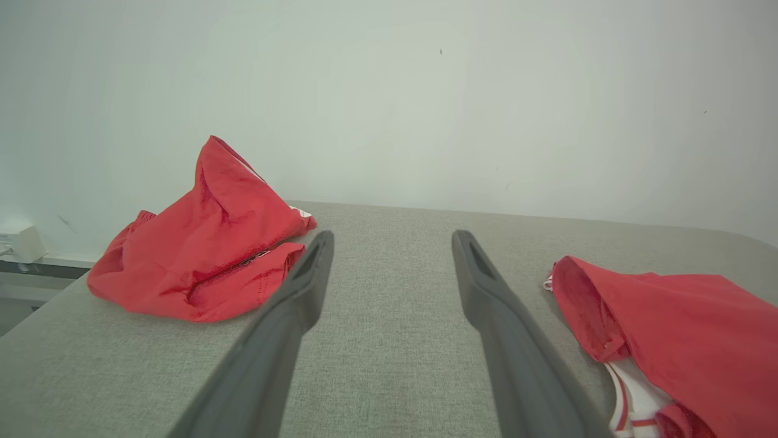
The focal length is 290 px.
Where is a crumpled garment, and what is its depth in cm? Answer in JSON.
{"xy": [207, 243], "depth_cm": 27.3}
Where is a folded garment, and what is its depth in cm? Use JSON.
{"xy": [674, 328], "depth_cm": 21.9}
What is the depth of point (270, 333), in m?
0.068
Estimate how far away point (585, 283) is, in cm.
26.1
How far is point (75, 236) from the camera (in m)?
0.681
